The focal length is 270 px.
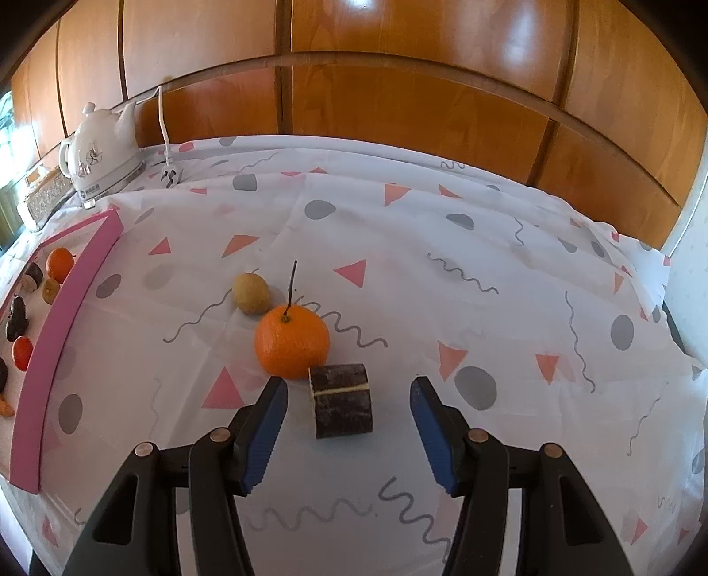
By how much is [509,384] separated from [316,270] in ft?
0.53

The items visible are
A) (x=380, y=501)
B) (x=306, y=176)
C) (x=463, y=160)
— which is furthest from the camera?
(x=463, y=160)

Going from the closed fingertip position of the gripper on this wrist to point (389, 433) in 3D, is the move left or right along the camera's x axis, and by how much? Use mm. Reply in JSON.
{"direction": "right", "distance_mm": 20}

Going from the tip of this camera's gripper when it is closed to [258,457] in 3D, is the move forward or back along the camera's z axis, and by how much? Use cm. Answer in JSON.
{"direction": "back", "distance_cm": 5.5}

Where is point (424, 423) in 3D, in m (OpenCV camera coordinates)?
(0.029, 0.044, 0.094)

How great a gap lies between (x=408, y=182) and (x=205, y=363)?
0.952 ft

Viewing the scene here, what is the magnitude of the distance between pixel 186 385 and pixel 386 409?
0.382 feet

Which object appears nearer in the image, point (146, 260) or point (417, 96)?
point (146, 260)

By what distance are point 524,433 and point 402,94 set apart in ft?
1.27

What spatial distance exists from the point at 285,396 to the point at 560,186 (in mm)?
458

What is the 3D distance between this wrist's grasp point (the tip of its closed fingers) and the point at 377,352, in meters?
0.04

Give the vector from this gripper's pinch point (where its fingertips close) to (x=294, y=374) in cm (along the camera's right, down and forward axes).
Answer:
(-2.9, -0.3, 0.7)

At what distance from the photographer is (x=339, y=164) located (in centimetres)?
31.0

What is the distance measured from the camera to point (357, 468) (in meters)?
0.12

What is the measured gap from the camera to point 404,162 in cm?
30.9

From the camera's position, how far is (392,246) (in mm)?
225

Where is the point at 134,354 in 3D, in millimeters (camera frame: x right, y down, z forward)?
(-145, 31, 141)

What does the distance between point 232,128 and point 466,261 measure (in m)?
0.41

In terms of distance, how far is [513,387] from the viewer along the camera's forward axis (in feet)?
0.48

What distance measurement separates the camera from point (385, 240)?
0.23m

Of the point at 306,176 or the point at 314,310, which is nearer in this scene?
the point at 314,310

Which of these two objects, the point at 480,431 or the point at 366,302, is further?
the point at 366,302

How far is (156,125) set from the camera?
338mm

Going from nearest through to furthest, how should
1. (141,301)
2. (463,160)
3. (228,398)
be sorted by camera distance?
(228,398), (141,301), (463,160)

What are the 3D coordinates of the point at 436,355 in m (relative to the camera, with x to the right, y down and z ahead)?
(0.055, 0.029, 0.162)

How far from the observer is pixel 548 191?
1.004 feet

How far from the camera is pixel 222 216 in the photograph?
0.24 meters
